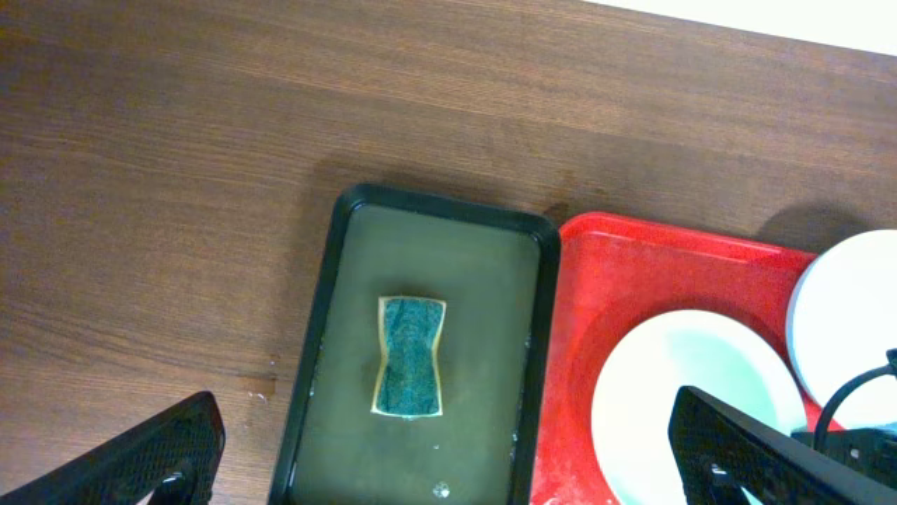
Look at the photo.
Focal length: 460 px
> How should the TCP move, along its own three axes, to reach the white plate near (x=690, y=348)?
21.3 centimetres to the right, 18.0 centimetres down, 25.4 centimetres forward
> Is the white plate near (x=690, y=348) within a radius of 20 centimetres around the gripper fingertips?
No
